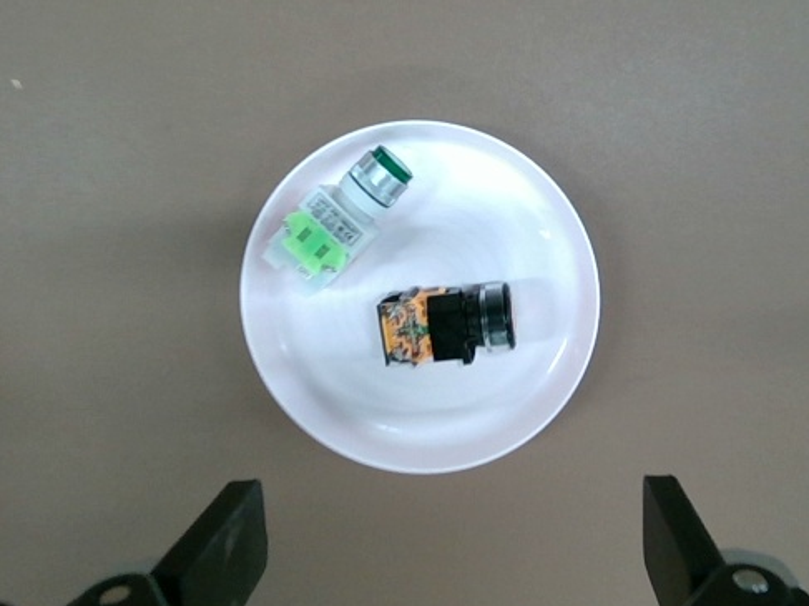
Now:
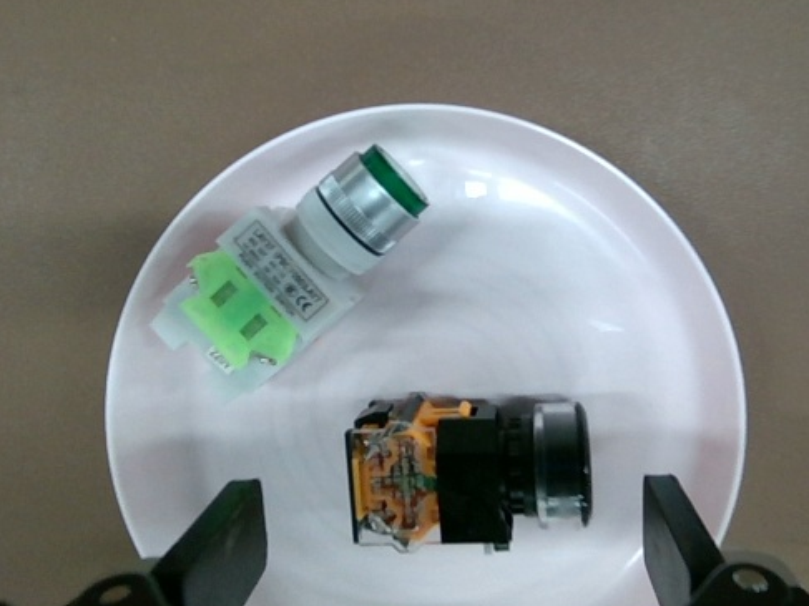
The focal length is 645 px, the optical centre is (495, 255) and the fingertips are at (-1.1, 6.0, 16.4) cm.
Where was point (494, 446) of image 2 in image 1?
[458, 307]
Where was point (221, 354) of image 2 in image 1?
[305, 268]
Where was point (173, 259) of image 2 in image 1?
[271, 219]
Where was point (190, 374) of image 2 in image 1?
[284, 284]
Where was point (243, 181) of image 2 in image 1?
[307, 172]
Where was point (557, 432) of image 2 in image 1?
[492, 298]
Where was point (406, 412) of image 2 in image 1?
[409, 294]
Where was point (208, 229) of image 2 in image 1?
[290, 200]
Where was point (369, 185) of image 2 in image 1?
[378, 168]
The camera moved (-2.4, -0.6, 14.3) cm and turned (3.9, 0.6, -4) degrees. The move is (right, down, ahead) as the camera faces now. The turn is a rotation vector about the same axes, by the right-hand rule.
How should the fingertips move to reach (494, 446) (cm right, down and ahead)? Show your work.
Match in image 1: (458, 307)
Lens distortion: small
With the camera's turn undone = (458, 307) rotated by (-3.9, -0.6, 4) degrees = (446, 349)
Shift in y = 349 - 446 = -97 px
Pixels from centre = 349 - 255 = 94 px
Depth = (focal length · move down - pixels from centre · move ahead) / shift = (645 · (-0.6) - 94 · 14.3) / (-97) = (-387 - 1344.2) / (-97) = -1731.2 / (-97) = 17.8 cm
Right of the camera = (x - centre x) · depth / focal length = (494 - 495) · 17.8 / 645 = 0.0 cm
Down from the camera = (y - centre y) · depth / focal length = (446 - 255) · 17.8 / 645 = 5.3 cm
Offset = (right, down, depth) - fingertips = (0.0, 5.3, 17.8) - (-1.1, 6.0, 16.4) = (1.1, -0.7, 1.4) cm
Between the fingers? maybe
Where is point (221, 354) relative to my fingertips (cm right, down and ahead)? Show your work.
Match in image 1: (305, 268)
Lens distortion: small
With the camera's turn undone = (305, 268) rotated by (-3.9, -0.6, 4) degrees = (295, 298)
Shift in x = 295 - 221 = 74 px
Pixels from centre = 295 - 495 = -200 px
Depth = (focal length · move right - pixels from centre · move ahead) / shift = (645 · (-2.4) - (-200) · 14.3) / 74 = (-1548 - (-2860)) / 74 = 1312 / 74 = 17.7 cm
Right of the camera = (x - centre x) · depth / focal length = (221 - 495) · 17.7 / 645 = -7.5 cm
Down from the camera = (y - centre y) · depth / focal length = (354 - 255) · 17.7 / 645 = 2.7 cm
Offset = (right, down, depth) - fingertips = (-7.5, 2.7, 17.7) - (-1.1, 6.0, 16.4) = (-6.4, -3.3, 1.3) cm
Between the fingers? no
